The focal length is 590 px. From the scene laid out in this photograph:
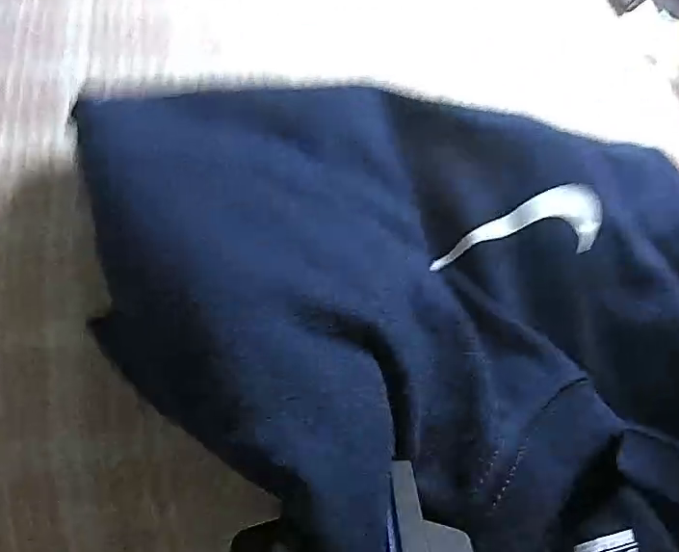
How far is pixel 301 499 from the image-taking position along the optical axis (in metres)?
0.090

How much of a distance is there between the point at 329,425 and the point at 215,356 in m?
0.025

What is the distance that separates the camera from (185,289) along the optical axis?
0.116 metres

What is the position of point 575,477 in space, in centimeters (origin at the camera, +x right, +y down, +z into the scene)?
(5.8, 4.9, 13.2)

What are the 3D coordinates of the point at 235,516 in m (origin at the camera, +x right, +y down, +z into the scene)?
(-0.032, 0.072, 0.166)

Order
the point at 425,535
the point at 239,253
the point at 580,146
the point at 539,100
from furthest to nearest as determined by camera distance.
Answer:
the point at 539,100 > the point at 580,146 > the point at 239,253 > the point at 425,535

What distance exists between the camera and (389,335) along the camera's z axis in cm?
12.4

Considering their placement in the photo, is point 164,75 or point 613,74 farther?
point 613,74

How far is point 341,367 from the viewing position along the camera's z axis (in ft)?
0.370

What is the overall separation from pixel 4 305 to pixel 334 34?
200 mm

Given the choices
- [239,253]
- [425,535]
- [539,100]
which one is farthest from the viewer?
[539,100]

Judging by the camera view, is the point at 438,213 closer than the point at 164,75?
Yes

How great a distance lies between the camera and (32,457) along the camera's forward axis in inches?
6.04

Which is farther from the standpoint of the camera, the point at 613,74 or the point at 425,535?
the point at 613,74

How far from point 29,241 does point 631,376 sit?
19.8 cm

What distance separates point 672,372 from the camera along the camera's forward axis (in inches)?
6.23

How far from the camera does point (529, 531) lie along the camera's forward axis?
0.124 m

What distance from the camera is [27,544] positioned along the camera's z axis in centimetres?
14.1

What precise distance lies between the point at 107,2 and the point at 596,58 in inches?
12.26

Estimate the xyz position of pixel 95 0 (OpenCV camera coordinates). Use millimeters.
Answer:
(-115, -131, 241)

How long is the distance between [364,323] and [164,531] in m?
0.094

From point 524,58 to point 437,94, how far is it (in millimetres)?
88

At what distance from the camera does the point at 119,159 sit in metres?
0.133
